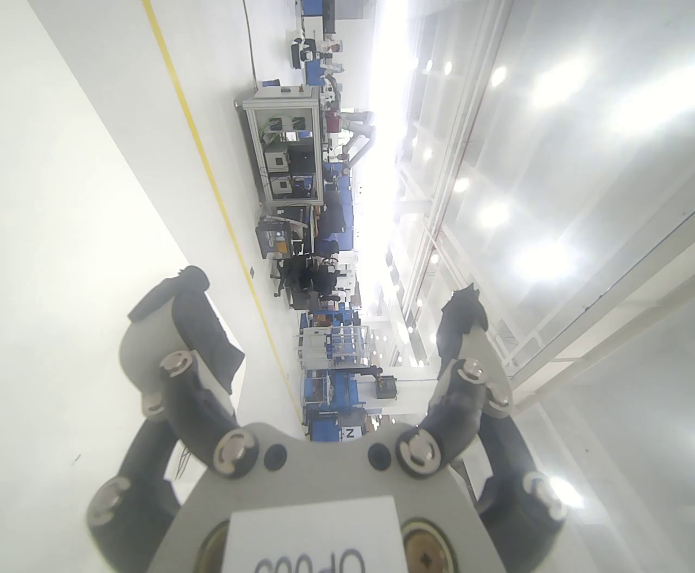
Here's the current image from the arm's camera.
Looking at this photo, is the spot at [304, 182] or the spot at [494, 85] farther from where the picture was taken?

The spot at [494, 85].

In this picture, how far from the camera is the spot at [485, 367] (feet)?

0.3 ft.

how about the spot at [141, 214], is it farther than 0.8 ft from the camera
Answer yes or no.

Yes.

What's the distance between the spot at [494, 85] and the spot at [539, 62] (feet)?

3.1 ft.

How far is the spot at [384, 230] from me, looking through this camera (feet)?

21.6 ft.

